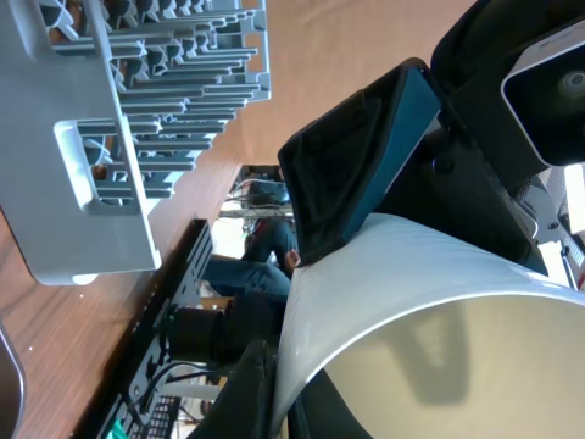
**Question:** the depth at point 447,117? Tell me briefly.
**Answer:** Looking through the camera, point 447,117 is about 6.1 inches away.

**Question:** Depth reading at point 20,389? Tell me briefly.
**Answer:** The photo places point 20,389 at a depth of 10.0 inches.

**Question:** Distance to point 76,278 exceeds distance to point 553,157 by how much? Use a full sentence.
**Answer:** The additional distance from the camera to point 76,278, beyond point 553,157, is 5.5 inches.

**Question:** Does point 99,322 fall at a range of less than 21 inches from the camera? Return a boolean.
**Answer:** true

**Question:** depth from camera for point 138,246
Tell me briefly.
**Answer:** Point 138,246 lies at roughly 10.3 inches from the camera.

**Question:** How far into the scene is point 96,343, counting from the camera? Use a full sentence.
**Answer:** The distance between the camera and point 96,343 comes out to 14.5 inches.

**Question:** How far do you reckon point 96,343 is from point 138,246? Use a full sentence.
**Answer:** Measured in 3D, the distance from point 96,343 to point 138,246 is 6.6 inches.

